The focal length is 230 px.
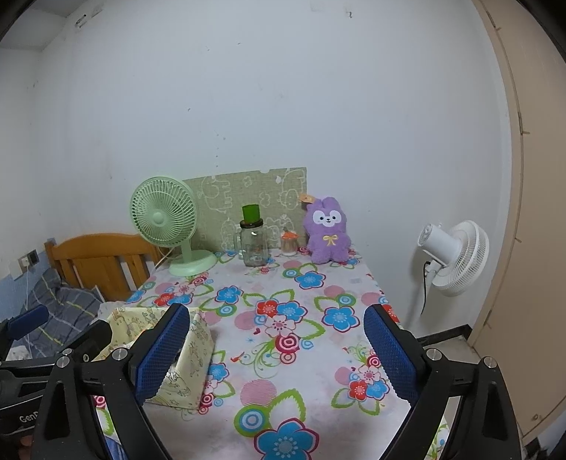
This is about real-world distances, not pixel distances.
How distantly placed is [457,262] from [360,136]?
549 mm

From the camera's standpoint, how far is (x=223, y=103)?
0.678m

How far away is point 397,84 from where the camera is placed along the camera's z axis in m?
0.636

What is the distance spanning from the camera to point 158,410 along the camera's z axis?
23.4 centimetres

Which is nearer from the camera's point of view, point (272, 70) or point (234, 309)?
point (234, 309)

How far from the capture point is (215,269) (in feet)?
2.333

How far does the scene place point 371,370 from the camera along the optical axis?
308 mm

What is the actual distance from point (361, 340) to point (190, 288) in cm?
47.4

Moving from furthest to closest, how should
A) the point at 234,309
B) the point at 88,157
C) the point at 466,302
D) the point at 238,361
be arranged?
1. the point at 466,302
2. the point at 88,157
3. the point at 234,309
4. the point at 238,361

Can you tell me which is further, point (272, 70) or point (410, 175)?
point (410, 175)

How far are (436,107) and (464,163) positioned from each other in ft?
0.881

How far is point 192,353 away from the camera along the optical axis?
27.8cm

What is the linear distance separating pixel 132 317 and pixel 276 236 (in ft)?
1.869

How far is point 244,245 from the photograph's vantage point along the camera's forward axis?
27.27 inches

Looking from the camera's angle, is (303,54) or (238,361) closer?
(238,361)

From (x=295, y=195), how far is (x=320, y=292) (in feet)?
1.203

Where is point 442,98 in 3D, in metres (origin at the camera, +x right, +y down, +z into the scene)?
(0.645, -0.541, 0.635)

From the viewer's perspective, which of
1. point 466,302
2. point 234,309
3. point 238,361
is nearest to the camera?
point 238,361

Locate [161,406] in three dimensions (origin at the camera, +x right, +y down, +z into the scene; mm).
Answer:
(-194, 282, 244)

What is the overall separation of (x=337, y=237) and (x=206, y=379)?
0.531 metres

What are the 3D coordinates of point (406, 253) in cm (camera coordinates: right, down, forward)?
(51.5, 9.0, 84.5)

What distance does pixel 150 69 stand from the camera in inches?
23.96

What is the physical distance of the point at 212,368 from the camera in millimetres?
338
